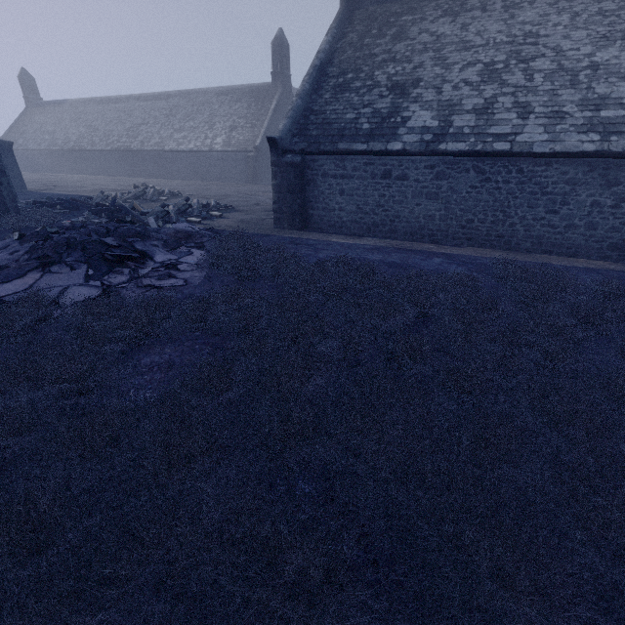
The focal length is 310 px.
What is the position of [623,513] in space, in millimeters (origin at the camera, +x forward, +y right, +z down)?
(2400, 2389, 1542)

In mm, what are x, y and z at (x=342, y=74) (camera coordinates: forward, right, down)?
(12125, 1156, -9226)

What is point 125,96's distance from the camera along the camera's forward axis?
39656mm

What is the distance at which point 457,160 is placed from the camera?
9.65m

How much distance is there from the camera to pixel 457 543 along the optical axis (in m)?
2.22

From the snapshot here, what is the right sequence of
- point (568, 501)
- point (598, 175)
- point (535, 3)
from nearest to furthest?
point (568, 501), point (598, 175), point (535, 3)

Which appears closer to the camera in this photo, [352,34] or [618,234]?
[618,234]

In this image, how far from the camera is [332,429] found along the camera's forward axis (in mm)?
3049

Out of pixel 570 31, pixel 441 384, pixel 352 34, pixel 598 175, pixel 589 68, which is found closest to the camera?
pixel 441 384

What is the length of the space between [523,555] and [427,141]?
10639mm

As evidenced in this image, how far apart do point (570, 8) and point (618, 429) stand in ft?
46.5

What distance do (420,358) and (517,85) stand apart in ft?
34.3

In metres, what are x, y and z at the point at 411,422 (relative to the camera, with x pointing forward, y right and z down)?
(3.12, 0.99, 1.10)

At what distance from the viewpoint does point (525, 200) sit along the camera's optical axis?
937 cm

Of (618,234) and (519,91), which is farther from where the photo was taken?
(519,91)

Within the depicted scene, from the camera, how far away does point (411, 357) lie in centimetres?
423

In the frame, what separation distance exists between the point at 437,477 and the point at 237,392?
2.27 metres

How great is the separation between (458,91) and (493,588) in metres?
12.7

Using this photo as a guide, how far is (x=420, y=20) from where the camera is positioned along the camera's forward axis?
473 inches

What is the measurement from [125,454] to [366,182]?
10654 millimetres

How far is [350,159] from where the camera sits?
10891 mm

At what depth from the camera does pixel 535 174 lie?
9.02 m
